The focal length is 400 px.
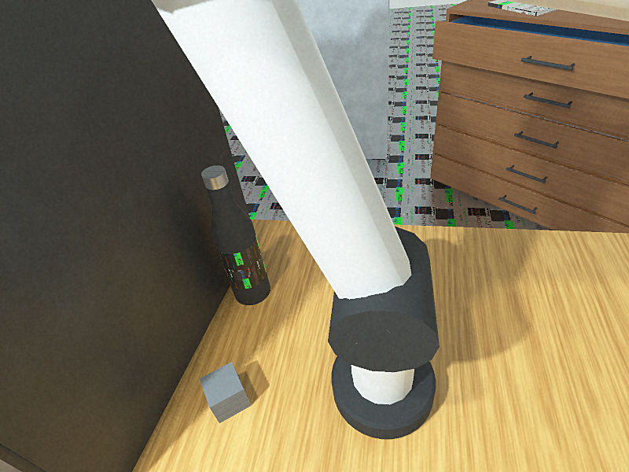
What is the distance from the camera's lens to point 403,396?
454 millimetres

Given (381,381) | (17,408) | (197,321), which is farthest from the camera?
(197,321)

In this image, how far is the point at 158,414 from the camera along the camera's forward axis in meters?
0.504

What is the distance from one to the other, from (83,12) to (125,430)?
0.427 m

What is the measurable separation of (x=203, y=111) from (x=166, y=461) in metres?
0.444

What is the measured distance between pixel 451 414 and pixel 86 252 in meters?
0.437

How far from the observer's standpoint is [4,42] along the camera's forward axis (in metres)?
0.286

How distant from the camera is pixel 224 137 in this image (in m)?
0.606

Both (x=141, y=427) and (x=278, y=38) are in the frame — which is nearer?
(x=278, y=38)

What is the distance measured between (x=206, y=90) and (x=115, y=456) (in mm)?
462

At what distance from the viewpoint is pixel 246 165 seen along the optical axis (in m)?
2.127

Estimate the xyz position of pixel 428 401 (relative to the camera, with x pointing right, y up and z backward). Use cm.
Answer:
(13.0, -18.9, -45.2)

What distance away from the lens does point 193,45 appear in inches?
8.37

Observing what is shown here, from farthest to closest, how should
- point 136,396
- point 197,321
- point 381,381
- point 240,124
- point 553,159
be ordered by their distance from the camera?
point 553,159
point 197,321
point 136,396
point 381,381
point 240,124

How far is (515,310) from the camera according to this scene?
569mm

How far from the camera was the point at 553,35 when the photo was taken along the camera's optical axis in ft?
4.346

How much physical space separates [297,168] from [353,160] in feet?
0.136

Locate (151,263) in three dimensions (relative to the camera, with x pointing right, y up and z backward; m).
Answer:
(-0.192, -0.033, -0.465)

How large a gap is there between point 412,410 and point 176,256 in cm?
34.1

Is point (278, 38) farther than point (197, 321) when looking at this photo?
No

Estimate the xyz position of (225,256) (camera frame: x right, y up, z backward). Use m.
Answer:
(-0.126, -0.028, -0.560)

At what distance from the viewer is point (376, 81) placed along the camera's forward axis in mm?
1762
